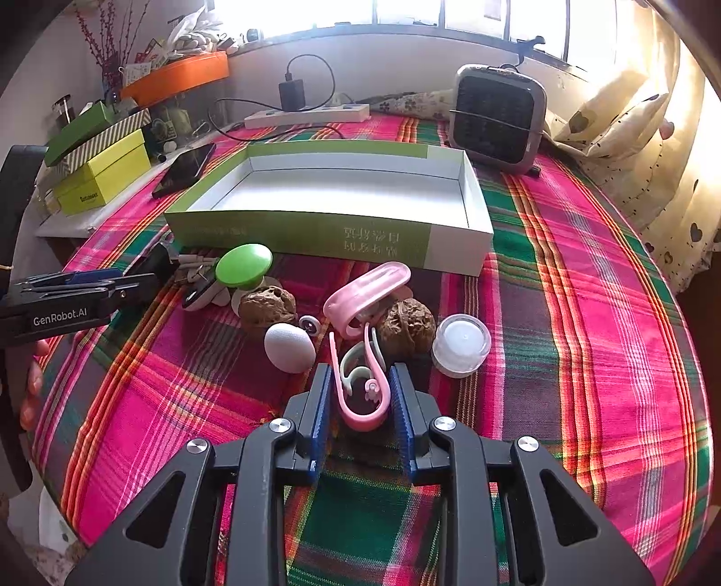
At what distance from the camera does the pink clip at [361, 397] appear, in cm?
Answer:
Approximately 11.2 cm.
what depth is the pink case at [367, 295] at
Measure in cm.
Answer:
Approximately 13.3 cm.
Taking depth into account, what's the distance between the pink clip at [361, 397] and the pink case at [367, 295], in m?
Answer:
Approximately 0.048 m.
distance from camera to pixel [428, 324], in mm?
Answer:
Approximately 124 mm.
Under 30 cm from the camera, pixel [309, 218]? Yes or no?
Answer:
Yes.
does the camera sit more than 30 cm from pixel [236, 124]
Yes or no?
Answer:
Yes.
